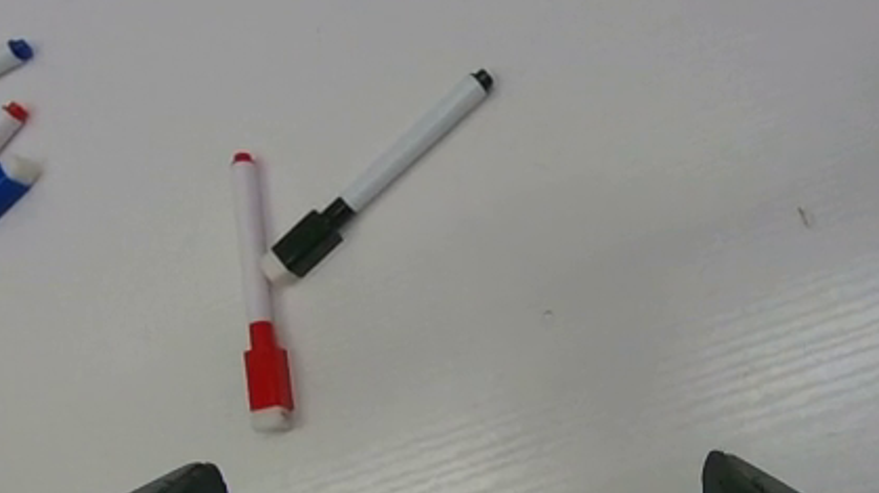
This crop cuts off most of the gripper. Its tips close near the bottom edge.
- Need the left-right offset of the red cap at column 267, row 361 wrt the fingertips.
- The sideways correction needed to align the end effector with the red cap at column 267, row 361 is 76 mm to the left.
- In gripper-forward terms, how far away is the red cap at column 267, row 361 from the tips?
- The approach-axis offset between the TCP and the red cap at column 267, row 361 is 120 mm.
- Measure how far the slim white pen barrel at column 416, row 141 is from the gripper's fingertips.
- Distance from the fingertips to the slim white pen barrel at column 416, row 141: 192 mm.
